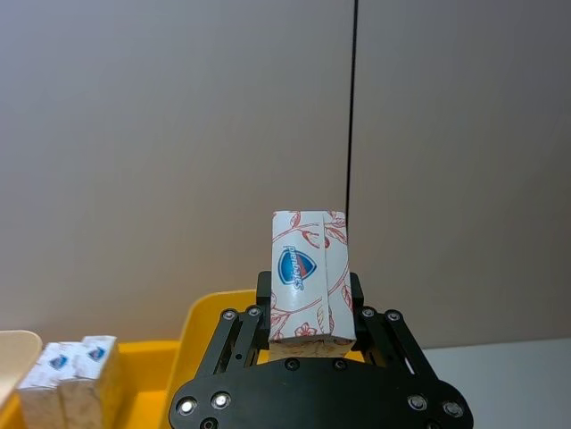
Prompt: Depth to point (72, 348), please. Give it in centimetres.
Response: Point (72, 348) sits about 37.5 cm away.

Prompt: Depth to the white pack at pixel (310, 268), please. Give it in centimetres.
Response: The white pack at pixel (310, 268) sits about 14.9 cm away.

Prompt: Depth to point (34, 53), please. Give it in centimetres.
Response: Point (34, 53) sits about 32.3 cm away.

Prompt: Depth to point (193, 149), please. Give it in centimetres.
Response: Point (193, 149) sits about 36.8 cm away.

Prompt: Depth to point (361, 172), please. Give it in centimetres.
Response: Point (361, 172) sits about 39.0 cm away.

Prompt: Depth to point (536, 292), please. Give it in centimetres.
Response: Point (536, 292) sits about 47.6 cm away.

